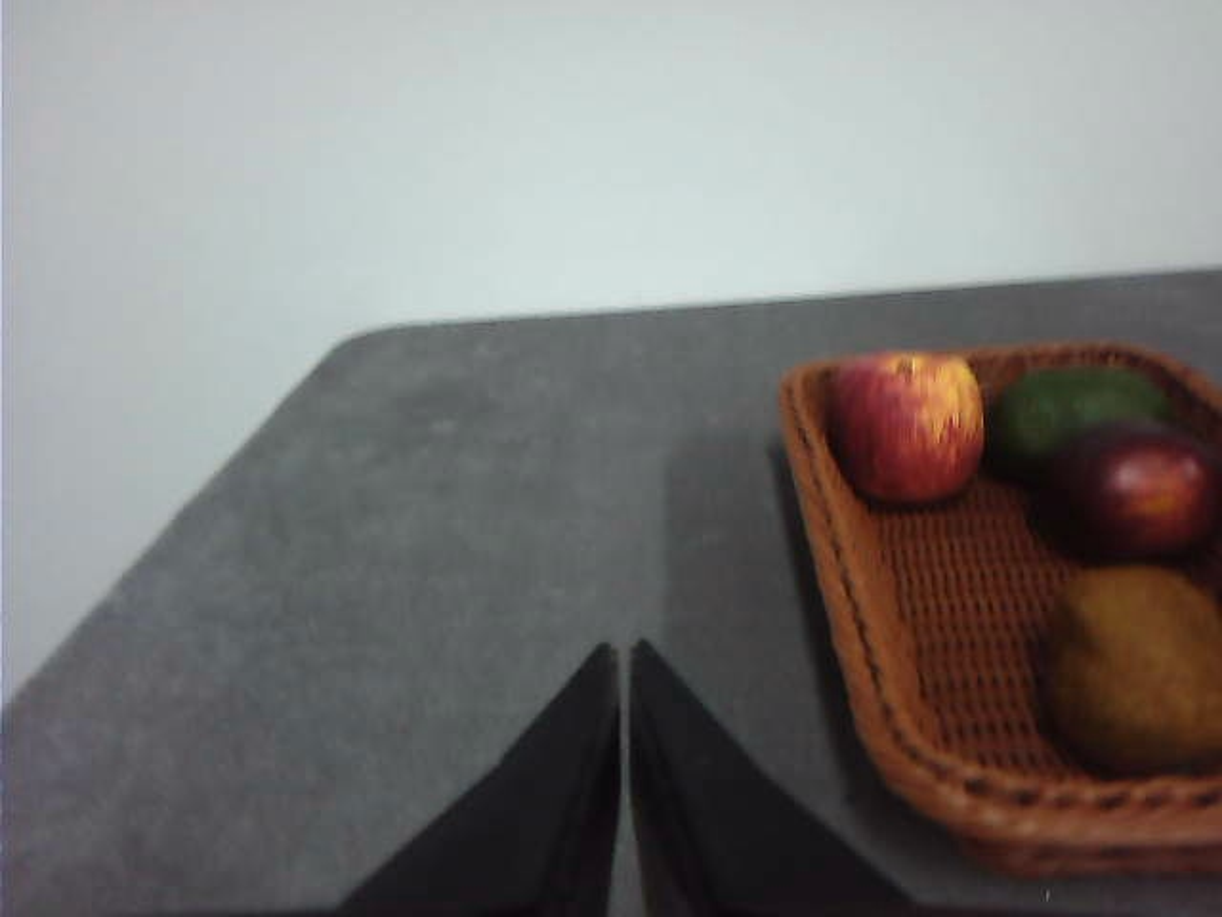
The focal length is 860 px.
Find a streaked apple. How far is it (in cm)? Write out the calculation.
Location: (907, 425)
Edges: (905, 352), (905, 505)
Size in pixels = 505 − 352 = 153 px
True size ≈ 7.2 cm
Distance from the camera = focal length × true size / size in pixels = 860 × 7.2 / 153 = 40.5 cm
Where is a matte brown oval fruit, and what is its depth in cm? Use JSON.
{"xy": [1131, 667], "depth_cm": 25.9}
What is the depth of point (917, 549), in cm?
39.2
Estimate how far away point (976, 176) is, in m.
0.692
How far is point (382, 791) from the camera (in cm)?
31.1
